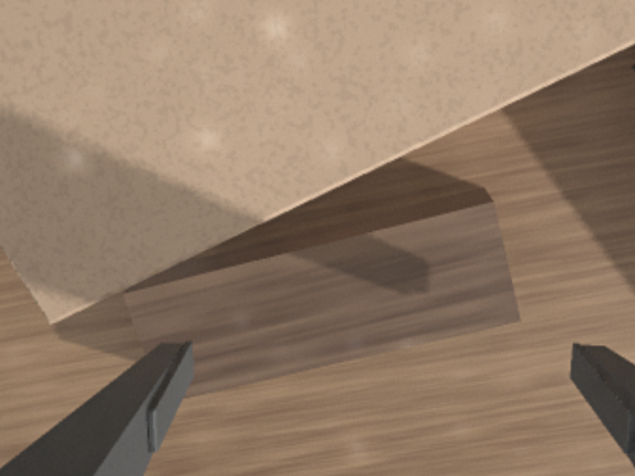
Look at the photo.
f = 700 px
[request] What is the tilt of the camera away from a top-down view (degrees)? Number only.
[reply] 17
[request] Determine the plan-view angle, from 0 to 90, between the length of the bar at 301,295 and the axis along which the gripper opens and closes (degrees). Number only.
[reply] 16
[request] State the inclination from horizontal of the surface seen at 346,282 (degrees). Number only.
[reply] 0
